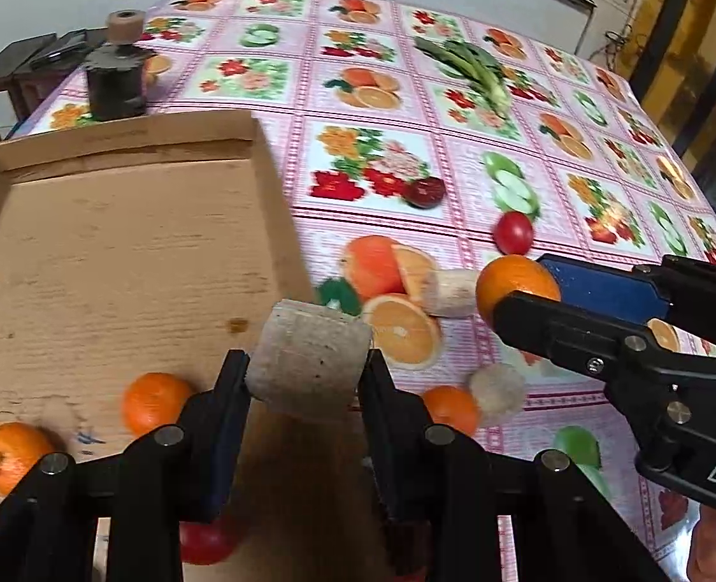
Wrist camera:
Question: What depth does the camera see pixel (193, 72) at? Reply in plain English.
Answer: Pixel (193, 72) appears at a camera distance of 33.1cm.

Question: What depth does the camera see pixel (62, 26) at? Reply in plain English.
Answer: Pixel (62, 26) appears at a camera distance of 91.9cm.

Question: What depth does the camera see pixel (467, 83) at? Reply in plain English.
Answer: Pixel (467, 83) appears at a camera distance of 41.9cm.

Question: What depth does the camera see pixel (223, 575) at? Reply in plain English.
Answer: Pixel (223, 575) appears at a camera distance of 12.6cm.

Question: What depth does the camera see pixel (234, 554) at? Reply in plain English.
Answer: Pixel (234, 554) appears at a camera distance of 13.2cm.

